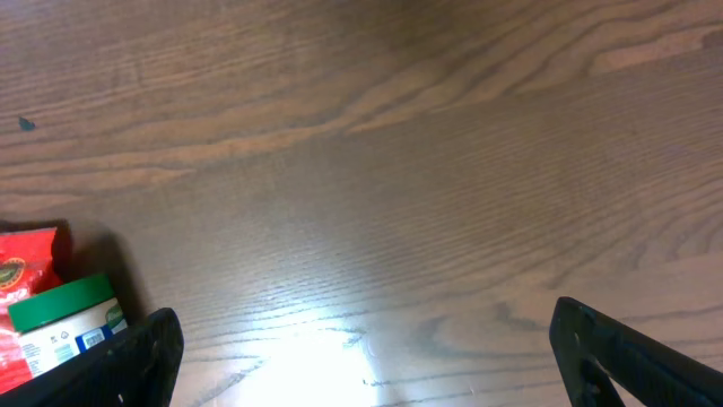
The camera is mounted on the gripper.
### How far in front of the end effector tip, along its axis, is the red snack bag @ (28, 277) in cm?
17.6

### Say whether the jar is less than 70 cm from the pincer tips. Yes or no?
Yes

### need to line the fingers up with the red snack bag, which way, left or right?
left

